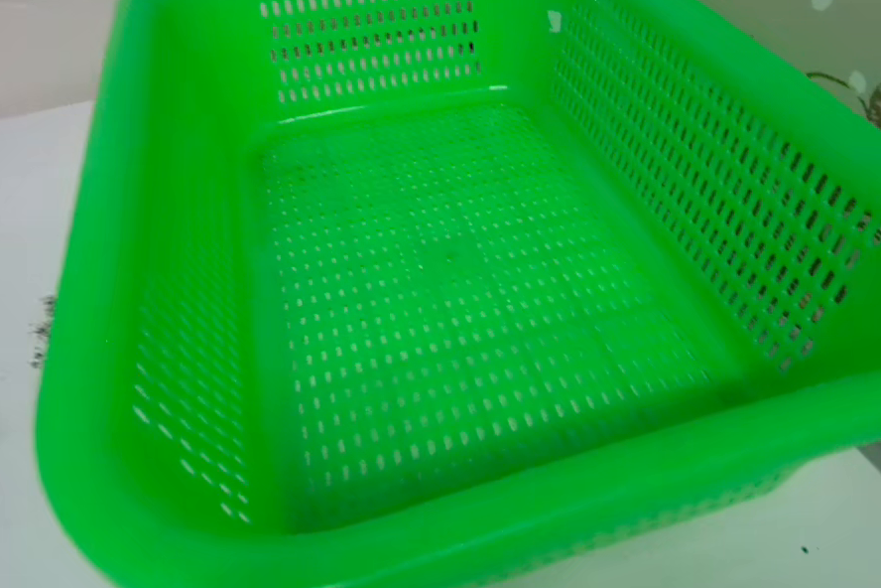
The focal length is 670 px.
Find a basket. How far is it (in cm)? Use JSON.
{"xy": [95, 238], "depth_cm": 19.9}
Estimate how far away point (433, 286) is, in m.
0.317
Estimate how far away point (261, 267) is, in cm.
32.8
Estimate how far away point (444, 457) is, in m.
0.252
